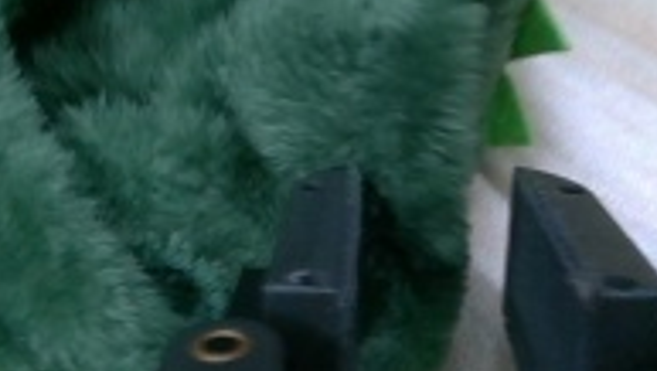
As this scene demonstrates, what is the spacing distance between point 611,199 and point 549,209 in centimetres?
5.1

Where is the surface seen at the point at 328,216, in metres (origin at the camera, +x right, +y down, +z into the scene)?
(0.000, 0.003, 0.084)

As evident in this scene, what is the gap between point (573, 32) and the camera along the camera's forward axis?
14.3 centimetres

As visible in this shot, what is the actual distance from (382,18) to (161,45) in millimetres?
56

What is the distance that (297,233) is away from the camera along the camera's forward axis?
0.08 metres

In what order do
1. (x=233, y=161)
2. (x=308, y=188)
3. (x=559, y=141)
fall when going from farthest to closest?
(x=559, y=141) > (x=233, y=161) > (x=308, y=188)

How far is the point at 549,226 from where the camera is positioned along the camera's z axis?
81 mm

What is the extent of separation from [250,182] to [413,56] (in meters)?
0.04

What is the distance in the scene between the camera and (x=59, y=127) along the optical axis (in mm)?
122

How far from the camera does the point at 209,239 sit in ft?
0.37

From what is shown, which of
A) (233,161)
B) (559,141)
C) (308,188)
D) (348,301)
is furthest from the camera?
(559,141)

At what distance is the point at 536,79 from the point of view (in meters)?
0.14

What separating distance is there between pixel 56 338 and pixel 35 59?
2.20 inches

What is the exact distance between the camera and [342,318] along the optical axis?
0.07 meters

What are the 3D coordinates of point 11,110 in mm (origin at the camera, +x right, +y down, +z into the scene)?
(-49, -12, 116)

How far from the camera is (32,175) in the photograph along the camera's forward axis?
11.0 centimetres

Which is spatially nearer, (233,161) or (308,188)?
(308,188)

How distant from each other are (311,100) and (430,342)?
0.116 ft

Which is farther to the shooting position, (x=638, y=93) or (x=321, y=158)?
(x=638, y=93)

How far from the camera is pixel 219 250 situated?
11.1 centimetres

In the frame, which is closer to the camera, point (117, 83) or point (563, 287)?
point (563, 287)

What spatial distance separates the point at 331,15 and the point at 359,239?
1.17 inches

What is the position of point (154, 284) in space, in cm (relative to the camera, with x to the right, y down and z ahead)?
(-2.4, 1.4, 10.6)
